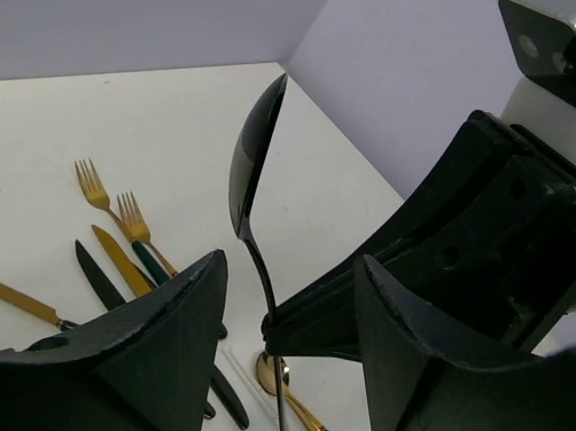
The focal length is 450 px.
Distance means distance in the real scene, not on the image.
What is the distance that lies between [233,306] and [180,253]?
0.084 metres

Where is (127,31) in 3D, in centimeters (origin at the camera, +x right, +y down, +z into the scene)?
(-21.3, -24.5, 59.8)

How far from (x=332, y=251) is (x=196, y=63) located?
0.387 meters

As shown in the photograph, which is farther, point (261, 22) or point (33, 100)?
point (261, 22)

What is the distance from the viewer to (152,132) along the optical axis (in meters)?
0.609

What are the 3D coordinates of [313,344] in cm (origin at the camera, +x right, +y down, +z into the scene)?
(1.1, 5.2, 18.2)

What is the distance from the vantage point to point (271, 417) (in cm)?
45.0

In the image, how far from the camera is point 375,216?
77.3cm

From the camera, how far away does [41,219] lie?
45.1cm

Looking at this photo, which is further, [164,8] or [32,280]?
[164,8]

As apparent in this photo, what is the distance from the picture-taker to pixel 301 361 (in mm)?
510

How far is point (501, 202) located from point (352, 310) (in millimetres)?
68

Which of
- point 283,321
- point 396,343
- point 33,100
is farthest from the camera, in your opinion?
point 33,100

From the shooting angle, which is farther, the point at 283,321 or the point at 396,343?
the point at 283,321

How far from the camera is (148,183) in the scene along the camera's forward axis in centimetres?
55.1

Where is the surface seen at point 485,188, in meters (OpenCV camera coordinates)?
(0.071, -0.010, 0.158)

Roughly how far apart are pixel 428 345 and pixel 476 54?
2.582 feet

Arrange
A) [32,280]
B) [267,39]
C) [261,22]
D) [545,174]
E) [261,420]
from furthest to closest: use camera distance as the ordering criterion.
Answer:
[267,39]
[261,22]
[261,420]
[32,280]
[545,174]

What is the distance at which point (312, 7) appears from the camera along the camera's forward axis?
0.849m

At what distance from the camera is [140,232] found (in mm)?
495

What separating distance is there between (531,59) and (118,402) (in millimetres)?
167

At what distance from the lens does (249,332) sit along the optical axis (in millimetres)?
497

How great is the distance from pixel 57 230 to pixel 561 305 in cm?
44.0
